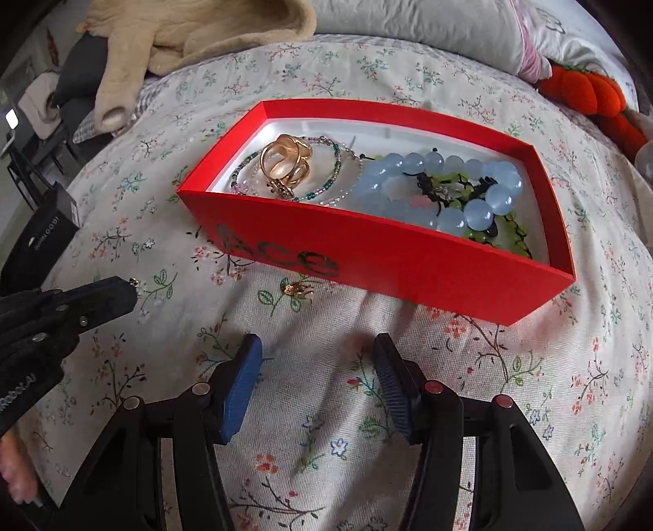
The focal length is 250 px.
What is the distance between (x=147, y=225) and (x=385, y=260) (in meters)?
0.175

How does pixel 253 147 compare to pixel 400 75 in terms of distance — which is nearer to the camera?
pixel 253 147

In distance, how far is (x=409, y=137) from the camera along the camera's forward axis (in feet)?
0.406

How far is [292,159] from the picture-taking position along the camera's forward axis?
0.416 feet

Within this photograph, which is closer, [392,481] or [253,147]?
[392,481]

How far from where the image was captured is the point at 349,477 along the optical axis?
8.5 centimetres

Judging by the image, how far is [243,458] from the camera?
0.296 ft

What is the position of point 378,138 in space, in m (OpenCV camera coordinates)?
(0.035, -0.082, 0.131)

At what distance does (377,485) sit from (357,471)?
0.012 metres

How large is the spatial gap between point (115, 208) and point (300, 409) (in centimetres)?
24.4

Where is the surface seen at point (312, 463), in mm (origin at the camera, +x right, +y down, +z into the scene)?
(-3, 84, 90)

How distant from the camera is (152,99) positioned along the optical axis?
1.304 feet

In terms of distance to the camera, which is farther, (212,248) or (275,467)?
(212,248)

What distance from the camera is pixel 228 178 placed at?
12.5 cm

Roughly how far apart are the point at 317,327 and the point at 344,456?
0.064m

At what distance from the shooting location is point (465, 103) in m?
0.238

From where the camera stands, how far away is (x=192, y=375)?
0.112 meters

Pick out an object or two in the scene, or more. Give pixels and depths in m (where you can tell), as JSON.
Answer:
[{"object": "rings", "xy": [286, 161]}, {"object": "big beads", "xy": [499, 201], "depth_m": 0.073}, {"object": "box", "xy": [367, 262], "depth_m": 0.103}]
